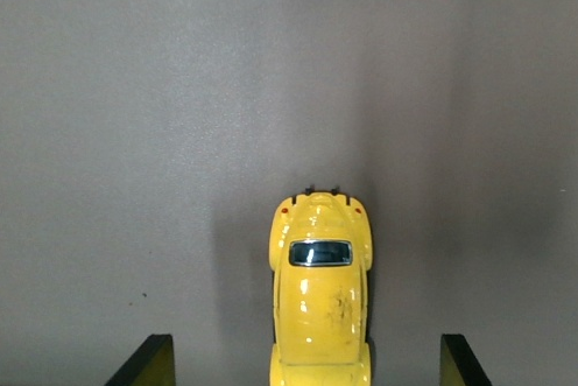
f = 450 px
Please report the distance between the fingertips and the car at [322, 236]. No need to be exact.
=> The distance separating the car from the fingertips is 4 cm.
